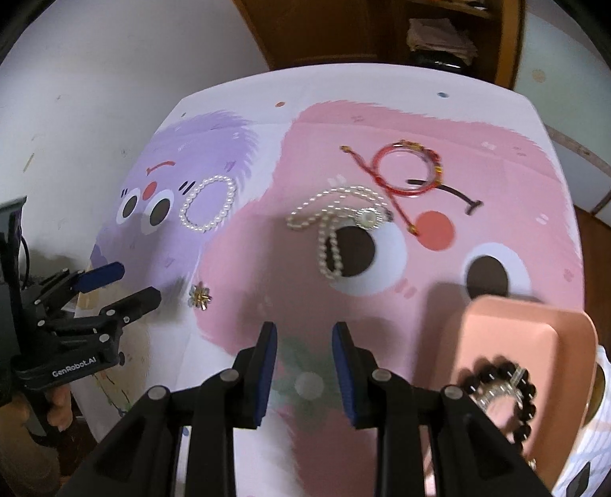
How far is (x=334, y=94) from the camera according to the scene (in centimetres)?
26.7

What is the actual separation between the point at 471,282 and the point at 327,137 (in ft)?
0.637

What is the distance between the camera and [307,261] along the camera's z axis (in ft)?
0.622

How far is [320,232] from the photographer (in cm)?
19.6

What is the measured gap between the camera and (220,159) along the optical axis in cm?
27.4

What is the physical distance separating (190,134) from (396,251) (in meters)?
0.352

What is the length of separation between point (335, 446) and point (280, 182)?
231 mm

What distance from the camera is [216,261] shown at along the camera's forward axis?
216mm

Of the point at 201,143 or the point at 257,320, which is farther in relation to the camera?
the point at 201,143

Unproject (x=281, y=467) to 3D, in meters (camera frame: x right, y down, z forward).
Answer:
(-0.018, 0.166, 0.130)

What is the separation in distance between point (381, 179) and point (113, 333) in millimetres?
233

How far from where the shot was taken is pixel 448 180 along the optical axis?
0.599ft

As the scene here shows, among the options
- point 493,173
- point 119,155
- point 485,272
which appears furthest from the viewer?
point 119,155

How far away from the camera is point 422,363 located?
137mm

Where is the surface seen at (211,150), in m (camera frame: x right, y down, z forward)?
(-0.125, -0.133, 0.290)

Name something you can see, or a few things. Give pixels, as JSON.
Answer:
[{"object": "pearl necklace", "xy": [332, 225]}, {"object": "black bead bracelet", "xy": [498, 394]}, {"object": "pink tray", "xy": [514, 322]}]

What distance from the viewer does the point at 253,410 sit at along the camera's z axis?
61 mm

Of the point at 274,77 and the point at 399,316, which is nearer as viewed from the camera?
the point at 399,316
